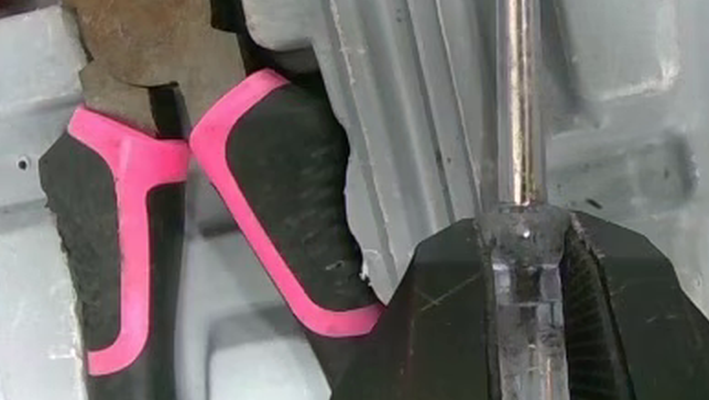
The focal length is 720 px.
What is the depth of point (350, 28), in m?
0.109
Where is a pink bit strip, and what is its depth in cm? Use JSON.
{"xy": [143, 164], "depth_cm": 11.0}
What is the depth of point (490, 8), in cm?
10.7
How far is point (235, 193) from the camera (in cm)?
10.9
